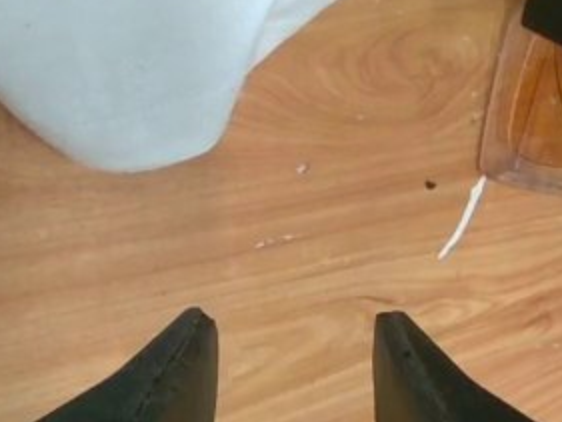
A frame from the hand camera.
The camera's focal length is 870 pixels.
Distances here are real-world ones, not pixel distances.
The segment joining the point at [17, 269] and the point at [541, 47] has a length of 192 mm.
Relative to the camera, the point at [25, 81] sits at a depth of 186 mm.
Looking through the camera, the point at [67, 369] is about 237 mm away.
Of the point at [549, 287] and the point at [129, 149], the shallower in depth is the point at [129, 149].
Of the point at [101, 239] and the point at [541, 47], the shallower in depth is the point at [101, 239].
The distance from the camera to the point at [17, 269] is 222 mm.
